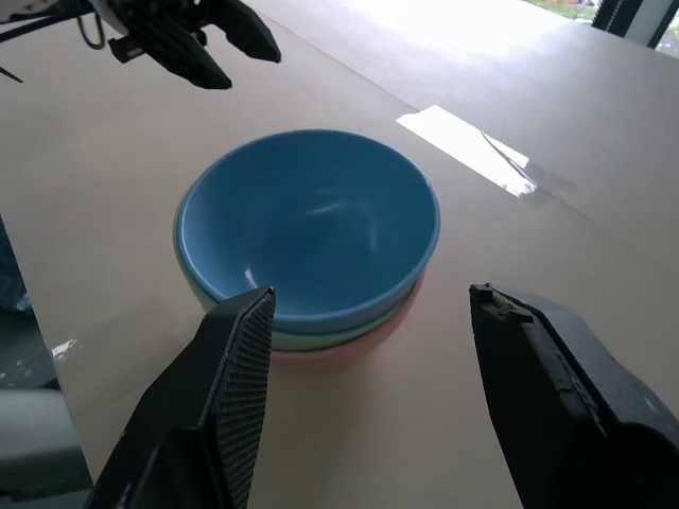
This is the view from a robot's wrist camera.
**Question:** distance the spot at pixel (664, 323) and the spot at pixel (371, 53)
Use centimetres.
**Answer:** Just about 44.1 centimetres.

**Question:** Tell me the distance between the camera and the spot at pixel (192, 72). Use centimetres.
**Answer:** It's about 26.8 centimetres away.

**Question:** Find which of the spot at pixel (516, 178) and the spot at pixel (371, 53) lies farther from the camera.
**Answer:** The spot at pixel (371, 53).

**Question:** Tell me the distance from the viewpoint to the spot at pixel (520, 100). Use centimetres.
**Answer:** Roughly 48.0 centimetres from the viewpoint.

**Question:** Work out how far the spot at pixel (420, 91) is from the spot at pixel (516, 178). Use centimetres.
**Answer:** It comes to 16.8 centimetres.

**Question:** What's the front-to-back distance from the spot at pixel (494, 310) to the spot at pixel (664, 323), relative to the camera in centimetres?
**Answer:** Estimated 20.1 centimetres.

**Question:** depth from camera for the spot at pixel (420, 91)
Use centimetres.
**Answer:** 48.1 centimetres, roughly.

